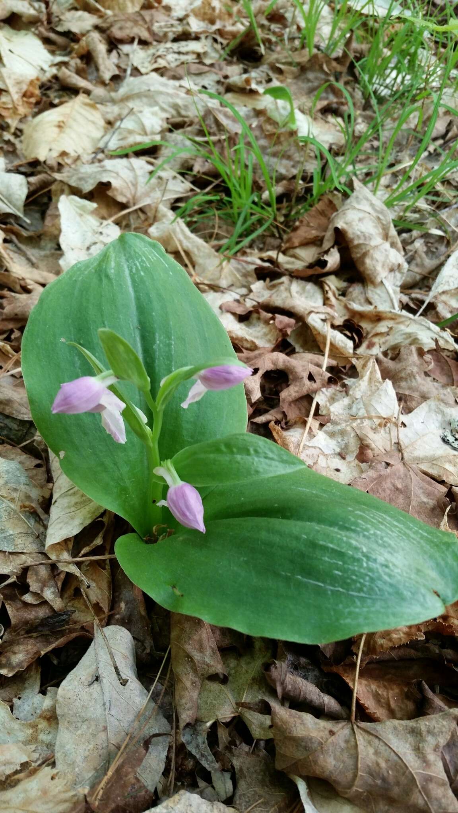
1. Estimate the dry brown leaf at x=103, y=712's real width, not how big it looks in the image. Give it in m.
approximately 0.04 m
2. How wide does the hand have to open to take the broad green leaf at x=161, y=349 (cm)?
approximately 9 cm
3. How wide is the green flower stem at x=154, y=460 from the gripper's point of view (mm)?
approximately 4 mm
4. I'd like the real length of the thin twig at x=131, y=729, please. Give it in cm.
approximately 6 cm
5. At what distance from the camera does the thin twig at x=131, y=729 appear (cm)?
approximately 25 cm
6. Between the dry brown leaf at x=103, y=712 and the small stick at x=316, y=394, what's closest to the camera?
the dry brown leaf
